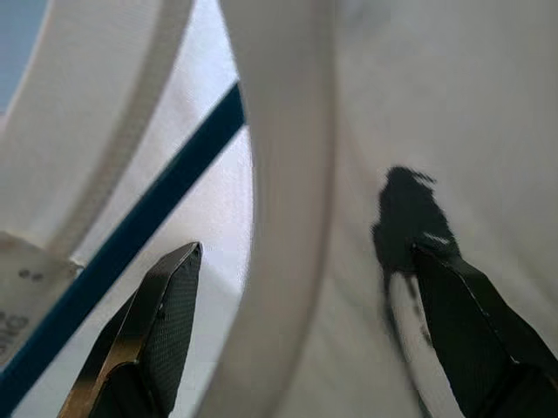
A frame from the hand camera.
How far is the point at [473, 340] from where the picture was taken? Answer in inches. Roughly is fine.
Looks like 3 inches.
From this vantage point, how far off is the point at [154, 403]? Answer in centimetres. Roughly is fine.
It's 7 centimetres away.
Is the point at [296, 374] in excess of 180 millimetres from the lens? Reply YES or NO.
NO
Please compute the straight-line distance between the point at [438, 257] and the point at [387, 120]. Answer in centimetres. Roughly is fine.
It's about 4 centimetres.
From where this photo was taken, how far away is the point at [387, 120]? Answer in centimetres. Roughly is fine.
Somewhere near 10 centimetres.
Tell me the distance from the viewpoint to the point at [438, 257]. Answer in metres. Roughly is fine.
Somewhere near 0.09 metres.
